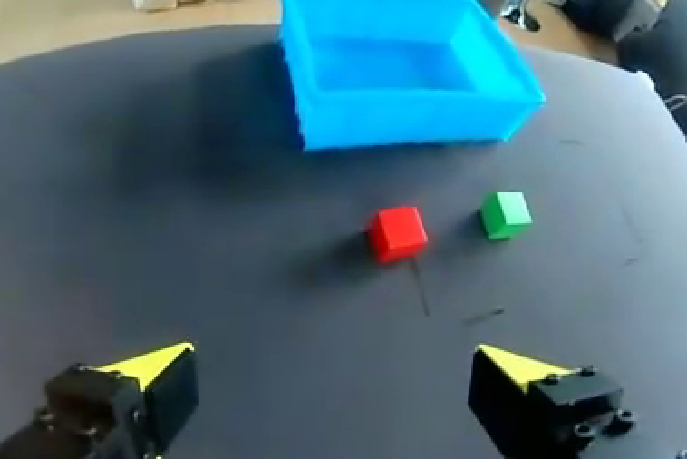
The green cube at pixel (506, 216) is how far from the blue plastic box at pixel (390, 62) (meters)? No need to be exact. 0.21 metres
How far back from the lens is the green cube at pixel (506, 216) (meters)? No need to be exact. 0.29 metres
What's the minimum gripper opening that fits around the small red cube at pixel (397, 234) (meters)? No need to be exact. 0.04 metres
